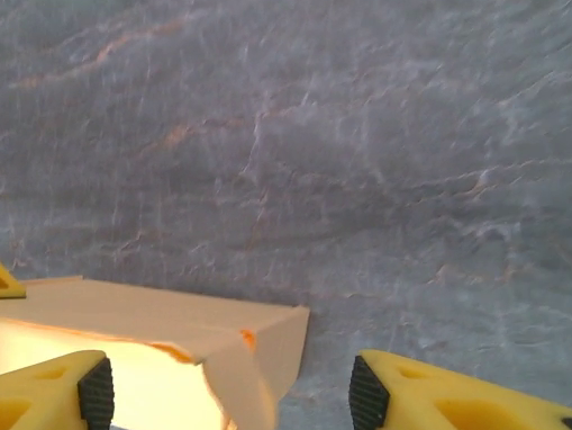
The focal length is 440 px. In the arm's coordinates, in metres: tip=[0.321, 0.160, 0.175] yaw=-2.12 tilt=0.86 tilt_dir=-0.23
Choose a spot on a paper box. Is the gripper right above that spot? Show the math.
Paper box: pixel (206, 366)
Where the gripper would land: (333, 367)
Error right in the image: about -0.022 m
Error up in the image: about 0.001 m
Image right, in the arm's axes = (cos(yaw), sin(yaw)) = (cos(-2.12), sin(-2.12)) = (-0.522, -0.853)
Image up, in the arm's axes = (-sin(yaw), cos(yaw)) = (0.853, -0.522)
Move = error right * image right + error up * image up = -0.022 * (-0.522, -0.853) + 0.001 * (0.853, -0.522) = (0.012, 0.018) m
Goal = tip + move = (0.321, 0.160) + (0.012, 0.018) = (0.333, 0.178) m
Length of the move = sqrt(0.012^2 + 0.018^2) = 0.022 m
Lined up (within 0.02 m)? 0.022 >= 0.02, so no
